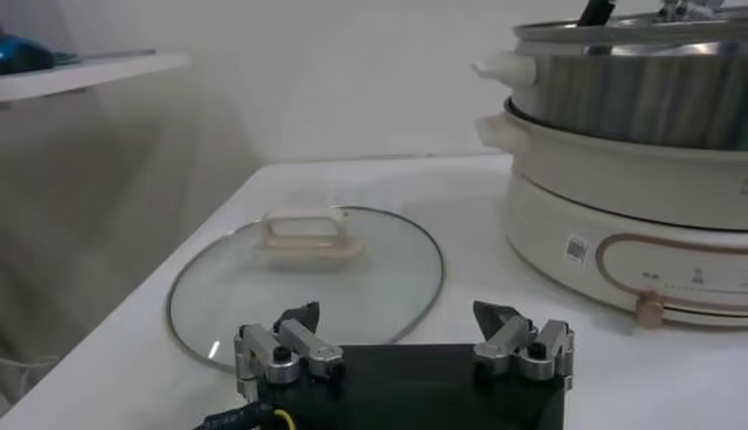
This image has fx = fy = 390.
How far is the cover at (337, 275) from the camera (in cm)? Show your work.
True span ≈ 28.5 cm
Edges: (166, 307), (442, 257)
Span in the image = √((442 - 166)² + (307 - 257)²) = 280 px
Depth = focal length × true span / span in the image = 390 × 28.5 / 280 = 39.7 cm
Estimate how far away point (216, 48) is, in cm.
66.5
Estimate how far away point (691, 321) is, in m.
0.292
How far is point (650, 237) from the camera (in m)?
0.280
